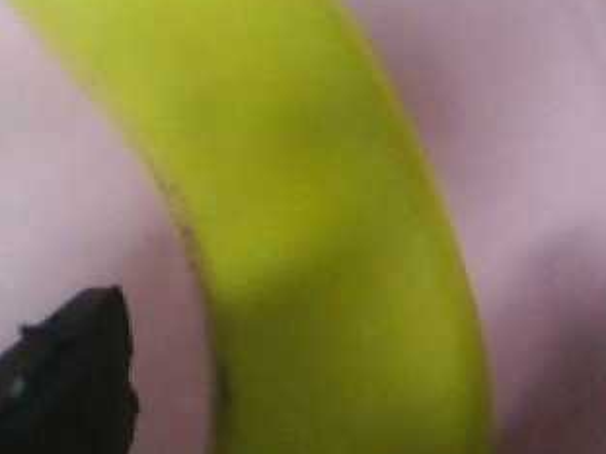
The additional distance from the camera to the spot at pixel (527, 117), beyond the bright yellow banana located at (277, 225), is 2.5 cm.
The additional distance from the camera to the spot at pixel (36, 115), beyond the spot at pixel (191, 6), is 2.4 cm.
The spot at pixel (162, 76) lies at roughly 13.7 cm from the camera.
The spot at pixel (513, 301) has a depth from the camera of 15.1 cm.
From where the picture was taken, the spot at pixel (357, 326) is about 13.2 cm away.
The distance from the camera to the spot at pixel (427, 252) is 13.7 cm.
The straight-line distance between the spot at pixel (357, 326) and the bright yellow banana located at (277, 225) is 1.8 cm.
